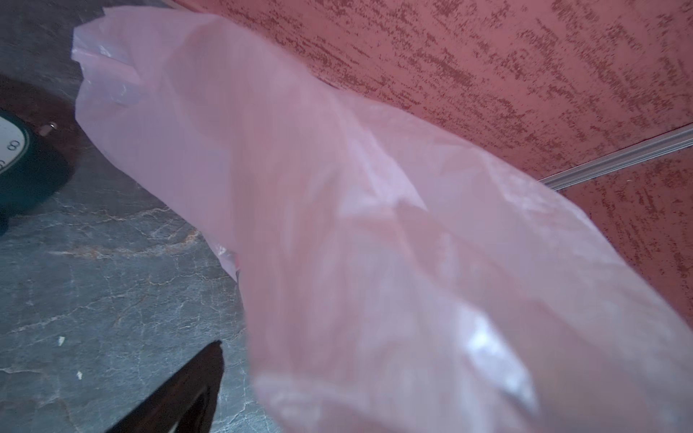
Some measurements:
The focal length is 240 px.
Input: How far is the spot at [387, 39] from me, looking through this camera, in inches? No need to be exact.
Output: 15 inches
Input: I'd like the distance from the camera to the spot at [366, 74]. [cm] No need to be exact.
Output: 43 centimeters
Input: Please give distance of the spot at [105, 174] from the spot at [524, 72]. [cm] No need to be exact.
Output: 59 centimeters
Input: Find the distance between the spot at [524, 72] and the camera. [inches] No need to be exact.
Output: 16 inches
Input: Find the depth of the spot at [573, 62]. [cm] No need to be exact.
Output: 39 centimeters
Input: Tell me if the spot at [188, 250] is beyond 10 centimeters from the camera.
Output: yes
